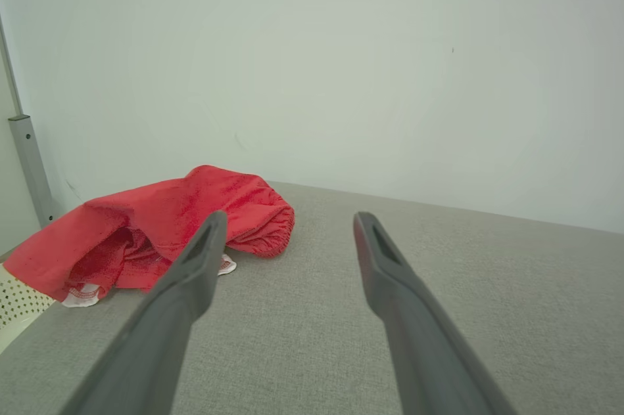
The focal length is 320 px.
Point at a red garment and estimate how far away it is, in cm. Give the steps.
Position in the image: (113, 245)
Endpoints: (10, 271), (283, 199)
Apparent size = sqrt((283 - 10)^2 + (271 - 199)^2) = 282 px
Actual size: about 25.5 cm
Distance = focal length * actual size / apparent size = 320 * 25.5 / 282 = 28.9 cm
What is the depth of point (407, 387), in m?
0.068
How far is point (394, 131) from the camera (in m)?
0.619
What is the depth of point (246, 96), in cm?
63.9
